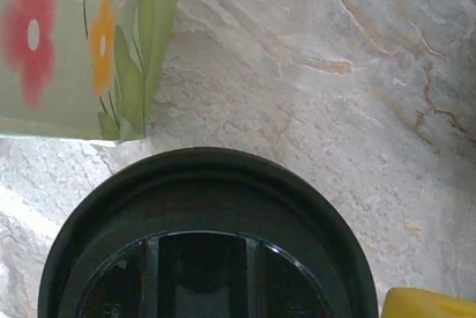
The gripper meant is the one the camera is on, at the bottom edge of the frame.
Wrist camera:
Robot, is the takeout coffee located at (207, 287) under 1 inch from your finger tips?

yes

